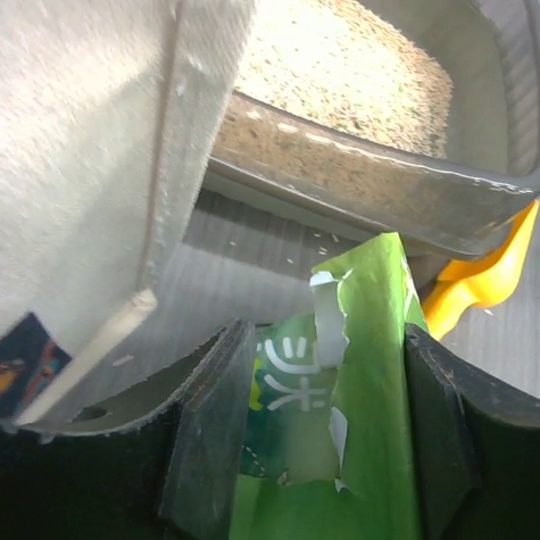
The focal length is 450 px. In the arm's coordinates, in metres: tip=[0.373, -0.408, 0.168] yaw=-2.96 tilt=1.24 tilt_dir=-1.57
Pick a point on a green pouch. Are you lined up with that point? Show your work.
Green pouch: pixel (326, 455)
Where the gripper would land if lowered straight down: (324, 329)
Offset right in the image ≈ -0.004 m
Offset up in the image ≈ -0.039 m
Image right, in the arm's axes = (cos(yaw), sin(yaw)) = (cos(-2.96), sin(-2.96)) = (-0.984, -0.181)
Image up, in the arm's axes = (-sin(yaw), cos(yaw)) = (0.181, -0.984)
Move = offset right × image right + offset up × image up = -0.004 × (-0.984, -0.181) + (-0.039) × (0.181, -0.984) = (-0.003, 0.039) m
Goal = tip + move = (0.373, -0.408) + (-0.003, 0.039) = (0.370, -0.369) m
Length of the move = √((-0.003)² + 0.039²) = 0.039 m
Lined up (within 0.02 m)? 0.039 ≥ 0.02, so no
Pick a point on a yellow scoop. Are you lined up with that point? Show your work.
Yellow scoop: pixel (483, 283)
Where the gripper would land if lowered straight down: (324, 329)
Offset right in the image ≈ 0.184 m
Offset up in the image ≈ 0.069 m
Image right, in the arm's axes = (cos(yaw), sin(yaw)) = (cos(-2.96), sin(-2.96)) = (-0.984, -0.181)
Image up, in the arm's axes = (-sin(yaw), cos(yaw)) = (0.181, -0.984)
Move = offset right × image right + offset up × image up = 0.184 × (-0.984, -0.181) + 0.069 × (0.181, -0.984) = (-0.169, -0.101) m
Goal = tip + move = (0.373, -0.408) + (-0.169, -0.101) = (0.204, -0.509) m
Length of the move = √((-0.169)² + (-0.101)²) = 0.197 m
Lined up (within 0.02 m)? 0.197 ≥ 0.02, so no
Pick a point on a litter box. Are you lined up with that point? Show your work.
Litter box: pixel (299, 169)
Where the gripper would land if lowered straight down: (324, 329)
Offset right in the image ≈ 0.016 m (measured in the arm's xy plane; from this camera angle, the point appears left of the landing spot)
Offset up in the image ≈ 0.100 m
Image right, in the arm's axes = (cos(yaw), sin(yaw)) = (cos(-2.96), sin(-2.96)) = (-0.984, -0.181)
Image up, in the arm's axes = (-sin(yaw), cos(yaw)) = (0.181, -0.984)
Move = offset right × image right + offset up × image up = 0.016 × (-0.984, -0.181) + 0.100 × (0.181, -0.984) = (0.002, -0.101) m
Goal = tip + move = (0.373, -0.408) + (0.002, -0.101) = (0.375, -0.509) m
Length of the move = √(0.002² + (-0.101)²) = 0.101 m
Lined up (within 0.02 m)? 0.101 ≥ 0.02, so no
